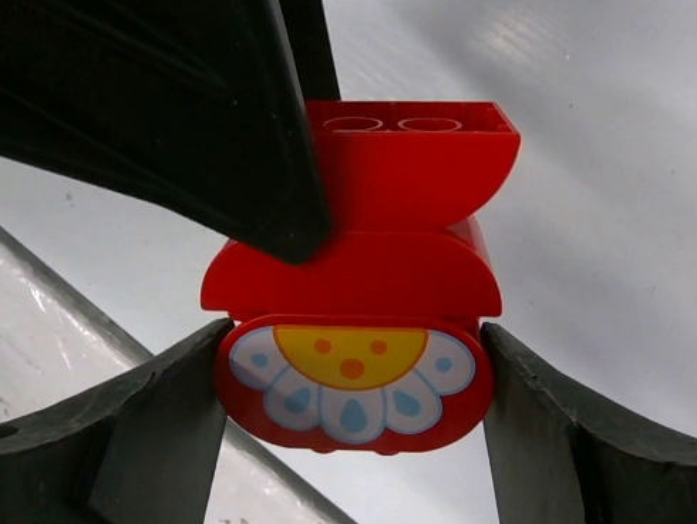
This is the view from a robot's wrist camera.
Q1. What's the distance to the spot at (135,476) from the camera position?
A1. It's about 0.089 meters away.

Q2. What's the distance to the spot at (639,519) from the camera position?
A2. It's about 0.055 meters away.

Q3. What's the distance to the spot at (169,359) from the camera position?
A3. It's about 0.113 meters away.

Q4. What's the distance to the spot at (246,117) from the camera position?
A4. It's about 0.085 meters away.

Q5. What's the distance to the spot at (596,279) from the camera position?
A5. It's about 0.248 meters away.

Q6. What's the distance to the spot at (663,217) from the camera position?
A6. It's about 0.235 meters away.

